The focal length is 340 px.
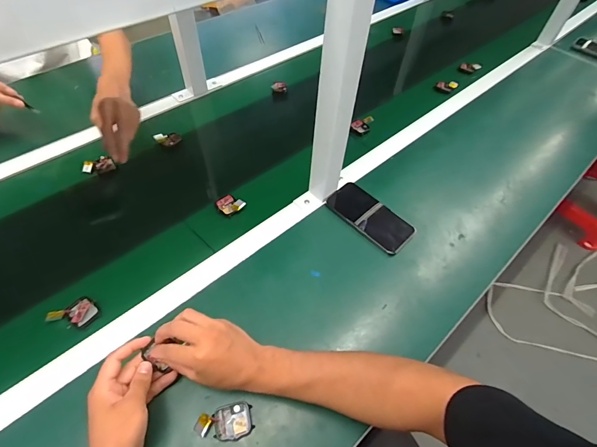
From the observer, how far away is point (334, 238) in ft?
1.878

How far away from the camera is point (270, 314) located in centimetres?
50.8

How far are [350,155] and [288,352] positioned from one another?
475 mm

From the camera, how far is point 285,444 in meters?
0.411

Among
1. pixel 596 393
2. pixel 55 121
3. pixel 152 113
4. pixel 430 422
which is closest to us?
pixel 430 422

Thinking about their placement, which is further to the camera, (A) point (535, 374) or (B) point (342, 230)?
(A) point (535, 374)

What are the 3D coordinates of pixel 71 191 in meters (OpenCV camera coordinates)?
(-0.679, -0.097, 1.019)

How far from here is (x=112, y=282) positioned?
0.531 meters

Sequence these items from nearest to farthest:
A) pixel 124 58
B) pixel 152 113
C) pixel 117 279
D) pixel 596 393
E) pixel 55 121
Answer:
pixel 117 279, pixel 124 58, pixel 152 113, pixel 55 121, pixel 596 393

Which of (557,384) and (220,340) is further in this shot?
(557,384)

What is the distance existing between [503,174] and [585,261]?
2.964ft

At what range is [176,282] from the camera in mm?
542

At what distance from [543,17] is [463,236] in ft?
2.670

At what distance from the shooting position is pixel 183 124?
3.003 feet

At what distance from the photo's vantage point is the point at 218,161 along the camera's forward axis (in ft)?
3.142

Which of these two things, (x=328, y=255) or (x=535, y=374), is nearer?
(x=328, y=255)

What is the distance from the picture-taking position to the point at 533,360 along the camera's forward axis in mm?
1117

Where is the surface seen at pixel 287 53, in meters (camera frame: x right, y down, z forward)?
(-0.026, -0.415, 0.833)

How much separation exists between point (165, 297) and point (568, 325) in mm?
1334

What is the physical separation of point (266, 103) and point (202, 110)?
16.2 cm

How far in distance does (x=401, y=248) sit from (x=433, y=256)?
55mm

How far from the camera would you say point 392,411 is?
1.263 ft

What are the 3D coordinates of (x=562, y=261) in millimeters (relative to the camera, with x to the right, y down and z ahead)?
(981, 142, 1264)
